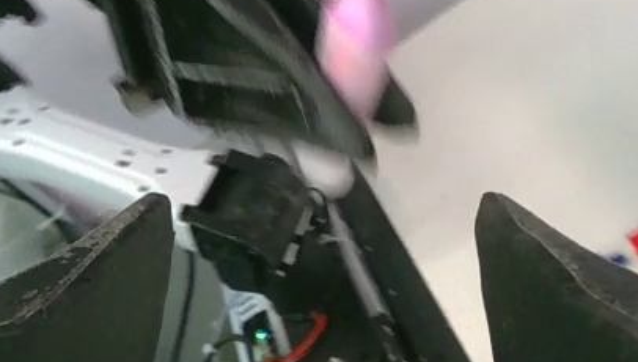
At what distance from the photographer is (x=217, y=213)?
0.479 meters

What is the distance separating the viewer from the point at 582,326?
0.282 feet

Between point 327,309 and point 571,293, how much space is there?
476 millimetres

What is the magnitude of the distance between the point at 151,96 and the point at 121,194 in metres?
0.262

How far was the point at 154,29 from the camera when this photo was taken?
23.5 centimetres

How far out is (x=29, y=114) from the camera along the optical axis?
522 mm

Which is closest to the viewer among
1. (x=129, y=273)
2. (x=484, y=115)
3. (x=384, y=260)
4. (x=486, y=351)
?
(x=129, y=273)

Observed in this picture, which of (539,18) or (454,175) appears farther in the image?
(539,18)

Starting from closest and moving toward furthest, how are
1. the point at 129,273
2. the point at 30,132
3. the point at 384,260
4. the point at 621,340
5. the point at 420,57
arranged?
the point at 621,340 < the point at 129,273 < the point at 30,132 < the point at 384,260 < the point at 420,57

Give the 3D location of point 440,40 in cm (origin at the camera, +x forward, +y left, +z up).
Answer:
(70.9, -12.9, 15.0)

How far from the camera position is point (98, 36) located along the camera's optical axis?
0.729m

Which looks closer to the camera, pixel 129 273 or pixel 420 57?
pixel 129 273

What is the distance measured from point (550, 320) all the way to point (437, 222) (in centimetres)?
46.9

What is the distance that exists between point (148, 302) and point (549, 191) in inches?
17.53

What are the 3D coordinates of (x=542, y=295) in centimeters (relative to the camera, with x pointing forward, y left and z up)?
(10.0, -3.3, -1.7)

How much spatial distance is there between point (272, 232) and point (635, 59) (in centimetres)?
33.3

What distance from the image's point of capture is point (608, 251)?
1.518ft

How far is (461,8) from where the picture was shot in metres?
0.722

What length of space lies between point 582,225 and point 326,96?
33.6 centimetres

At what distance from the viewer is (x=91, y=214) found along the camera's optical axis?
81.4cm

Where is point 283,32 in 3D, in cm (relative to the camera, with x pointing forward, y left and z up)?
(21.3, 1.1, 4.7)

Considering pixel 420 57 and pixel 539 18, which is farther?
pixel 420 57

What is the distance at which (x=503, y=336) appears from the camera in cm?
12.4
